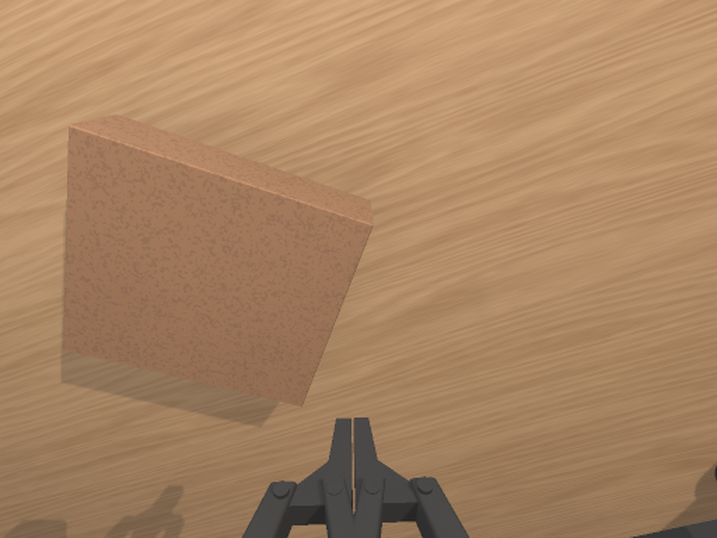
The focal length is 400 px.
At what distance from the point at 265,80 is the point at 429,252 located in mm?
154

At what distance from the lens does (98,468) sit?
1.267ft

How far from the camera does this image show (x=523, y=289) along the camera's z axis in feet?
0.99

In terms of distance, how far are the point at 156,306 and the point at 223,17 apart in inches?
6.78

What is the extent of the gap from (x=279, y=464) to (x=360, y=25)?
1.228 ft

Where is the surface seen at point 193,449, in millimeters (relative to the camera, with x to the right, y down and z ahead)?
(-155, 170, 376)

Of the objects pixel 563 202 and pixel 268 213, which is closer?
pixel 268 213

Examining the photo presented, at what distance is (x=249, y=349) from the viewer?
0.27 m

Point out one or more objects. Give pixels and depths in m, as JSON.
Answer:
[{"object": "box", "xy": [203, 259], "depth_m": 0.234}]

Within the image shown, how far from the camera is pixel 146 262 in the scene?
23.4cm

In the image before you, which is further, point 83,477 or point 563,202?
point 83,477

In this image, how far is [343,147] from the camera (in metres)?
0.25

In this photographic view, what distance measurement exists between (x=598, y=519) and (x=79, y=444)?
0.54 meters

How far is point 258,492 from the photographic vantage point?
0.41 metres

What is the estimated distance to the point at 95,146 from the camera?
20.4 centimetres

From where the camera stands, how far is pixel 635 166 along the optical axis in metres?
0.26

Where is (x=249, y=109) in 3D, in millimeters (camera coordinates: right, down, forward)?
(-66, -96, 241)

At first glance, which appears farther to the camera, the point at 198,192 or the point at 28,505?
the point at 28,505
